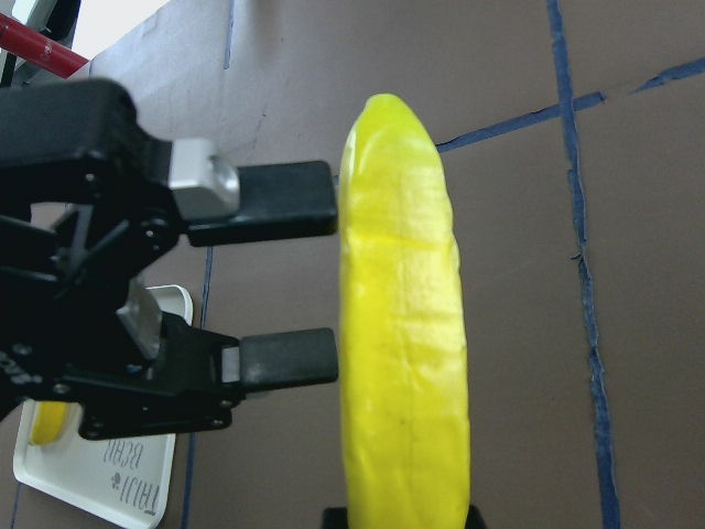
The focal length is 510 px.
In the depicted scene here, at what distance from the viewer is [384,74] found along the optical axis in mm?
484

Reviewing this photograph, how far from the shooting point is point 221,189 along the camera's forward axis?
142 mm

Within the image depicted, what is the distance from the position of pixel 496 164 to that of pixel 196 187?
0.302 meters

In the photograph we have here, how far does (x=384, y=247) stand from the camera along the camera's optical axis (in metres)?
0.125

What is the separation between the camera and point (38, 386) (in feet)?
0.596

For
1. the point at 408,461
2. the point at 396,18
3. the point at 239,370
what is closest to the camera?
the point at 408,461

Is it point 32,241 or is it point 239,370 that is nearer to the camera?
point 32,241

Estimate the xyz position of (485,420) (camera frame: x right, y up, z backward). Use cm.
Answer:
(9.1, -10.9, -35.3)

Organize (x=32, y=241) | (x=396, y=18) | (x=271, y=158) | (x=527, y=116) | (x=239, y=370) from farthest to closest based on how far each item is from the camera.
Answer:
1. (x=271, y=158)
2. (x=396, y=18)
3. (x=527, y=116)
4. (x=239, y=370)
5. (x=32, y=241)

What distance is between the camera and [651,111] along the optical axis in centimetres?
33.2

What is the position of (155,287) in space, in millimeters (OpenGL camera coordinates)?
(-241, -30, -621)

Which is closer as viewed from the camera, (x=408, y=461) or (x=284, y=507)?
(x=408, y=461)

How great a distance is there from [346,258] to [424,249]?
0.020 metres

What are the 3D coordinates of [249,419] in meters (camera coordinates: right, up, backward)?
(-0.100, -0.151, -0.490)

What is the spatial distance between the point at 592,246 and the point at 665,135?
83 millimetres

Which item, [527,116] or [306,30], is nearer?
[527,116]

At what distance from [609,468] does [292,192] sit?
0.268 meters

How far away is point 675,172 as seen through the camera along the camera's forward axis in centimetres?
31.6

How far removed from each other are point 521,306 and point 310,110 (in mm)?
311

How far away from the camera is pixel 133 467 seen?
58.2 centimetres

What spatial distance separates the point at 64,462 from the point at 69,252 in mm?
659

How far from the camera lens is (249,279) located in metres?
0.536

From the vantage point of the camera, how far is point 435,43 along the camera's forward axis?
0.455m
